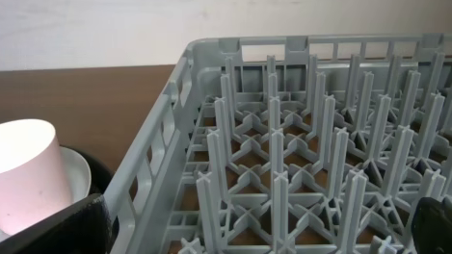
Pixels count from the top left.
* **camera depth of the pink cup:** 240 mm
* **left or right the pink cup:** Left
